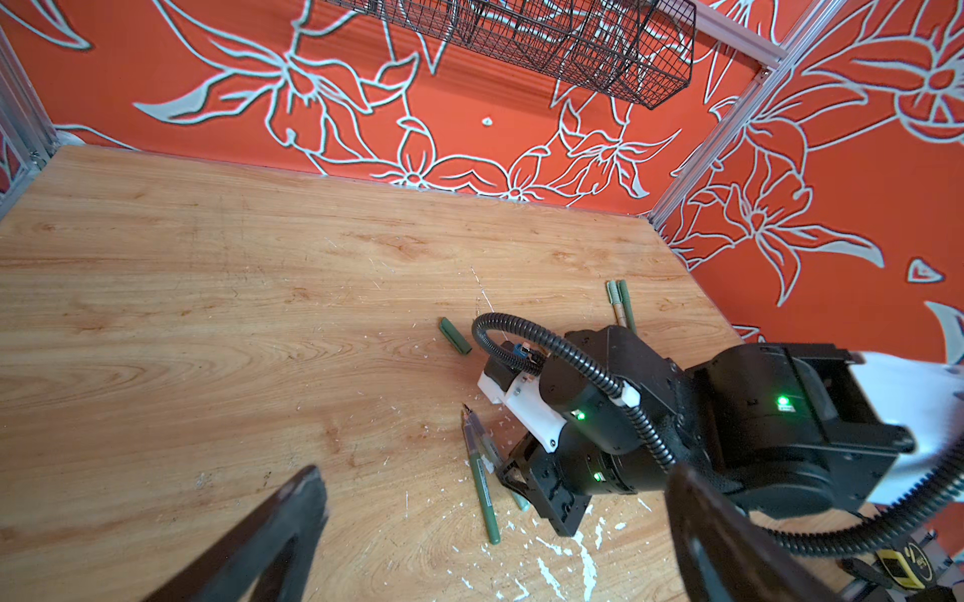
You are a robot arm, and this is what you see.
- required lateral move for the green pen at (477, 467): left
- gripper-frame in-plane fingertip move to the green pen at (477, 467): 1.1 cm left / 23.4 cm down
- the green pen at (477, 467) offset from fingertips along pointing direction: 18.2 cm
